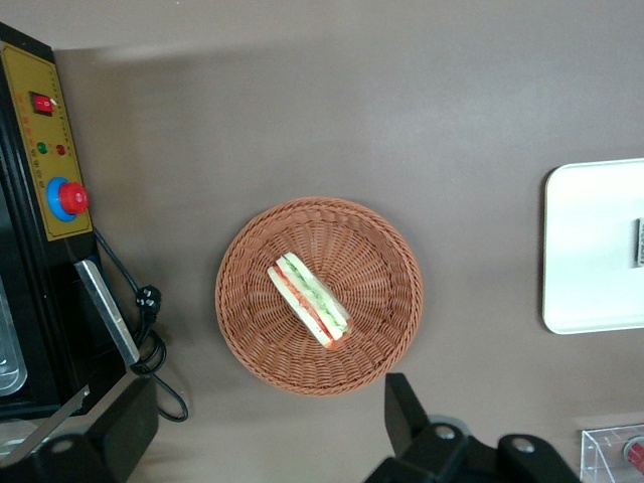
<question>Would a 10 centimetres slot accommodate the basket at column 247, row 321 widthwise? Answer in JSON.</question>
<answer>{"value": false}</answer>
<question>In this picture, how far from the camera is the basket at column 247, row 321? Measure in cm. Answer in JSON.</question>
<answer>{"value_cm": 58.8}</answer>
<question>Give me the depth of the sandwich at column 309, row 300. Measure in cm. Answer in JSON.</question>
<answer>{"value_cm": 51.0}</answer>
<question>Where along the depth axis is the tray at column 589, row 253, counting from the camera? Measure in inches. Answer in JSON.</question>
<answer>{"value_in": 23.4}</answer>
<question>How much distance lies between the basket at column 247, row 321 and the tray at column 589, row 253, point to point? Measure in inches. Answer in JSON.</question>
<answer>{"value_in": 21.0}</answer>
